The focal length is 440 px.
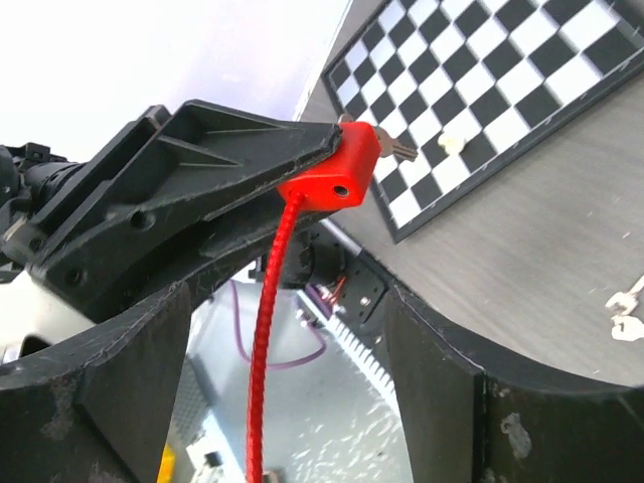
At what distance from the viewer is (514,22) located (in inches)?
18.47

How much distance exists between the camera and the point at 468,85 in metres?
0.50

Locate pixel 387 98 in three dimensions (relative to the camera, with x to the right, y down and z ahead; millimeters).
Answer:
(86, -190, 581)

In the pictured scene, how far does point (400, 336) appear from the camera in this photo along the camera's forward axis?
124 mm

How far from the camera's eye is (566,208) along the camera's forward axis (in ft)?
1.42

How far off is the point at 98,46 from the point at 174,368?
0.62 metres

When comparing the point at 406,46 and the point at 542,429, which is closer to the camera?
the point at 542,429

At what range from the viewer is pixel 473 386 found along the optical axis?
77 millimetres

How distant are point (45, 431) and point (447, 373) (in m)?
0.07

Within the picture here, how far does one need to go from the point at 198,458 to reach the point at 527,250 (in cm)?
74.1

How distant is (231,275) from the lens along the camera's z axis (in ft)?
0.62

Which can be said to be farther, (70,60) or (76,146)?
(76,146)

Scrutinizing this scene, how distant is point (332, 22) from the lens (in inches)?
30.49

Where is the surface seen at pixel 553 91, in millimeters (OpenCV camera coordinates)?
(224, -146, 433)

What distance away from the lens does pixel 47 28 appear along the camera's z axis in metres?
0.55

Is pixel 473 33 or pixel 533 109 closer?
pixel 533 109

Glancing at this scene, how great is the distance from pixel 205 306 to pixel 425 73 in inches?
24.32

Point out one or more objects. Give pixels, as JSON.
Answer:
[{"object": "silver key", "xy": [392, 148]}, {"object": "beaded cable", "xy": [269, 322]}]
